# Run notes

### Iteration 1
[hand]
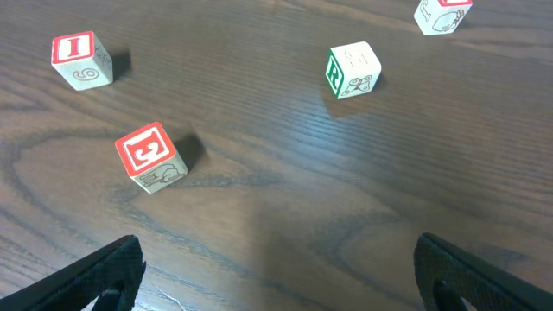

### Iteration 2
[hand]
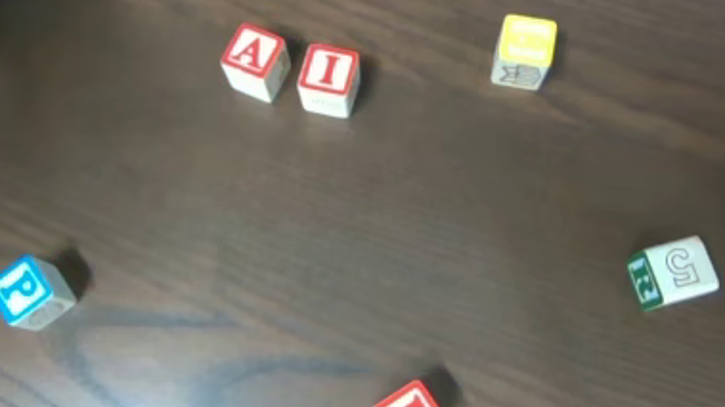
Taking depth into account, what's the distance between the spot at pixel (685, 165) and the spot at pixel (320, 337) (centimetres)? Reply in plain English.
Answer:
Around 23.9 cm, point to point.
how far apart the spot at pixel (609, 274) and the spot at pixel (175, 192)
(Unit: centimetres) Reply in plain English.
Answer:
About 26.3 cm apart.
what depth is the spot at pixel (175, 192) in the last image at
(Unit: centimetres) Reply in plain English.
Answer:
That's 38.2 cm.
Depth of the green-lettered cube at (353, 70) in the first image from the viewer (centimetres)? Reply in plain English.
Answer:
It's about 20.6 cm away.
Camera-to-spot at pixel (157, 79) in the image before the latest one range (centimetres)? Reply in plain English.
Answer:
It's roughly 23.7 cm from the lens.
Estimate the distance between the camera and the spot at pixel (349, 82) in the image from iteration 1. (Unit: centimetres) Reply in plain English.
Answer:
Its depth is about 21.1 cm.
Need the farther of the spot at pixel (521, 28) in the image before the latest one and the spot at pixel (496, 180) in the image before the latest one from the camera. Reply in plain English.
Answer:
The spot at pixel (521, 28) in the image before the latest one lies farther out.
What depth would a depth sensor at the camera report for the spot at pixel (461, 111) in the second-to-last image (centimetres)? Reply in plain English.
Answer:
22.5 cm, roughly.
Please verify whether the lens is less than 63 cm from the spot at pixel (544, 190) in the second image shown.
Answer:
yes
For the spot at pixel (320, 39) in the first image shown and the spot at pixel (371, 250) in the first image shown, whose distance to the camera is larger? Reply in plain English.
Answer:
The spot at pixel (320, 39) in the first image shown is farther.
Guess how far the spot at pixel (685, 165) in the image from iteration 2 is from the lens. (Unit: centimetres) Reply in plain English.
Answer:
About 37.8 cm from the camera.
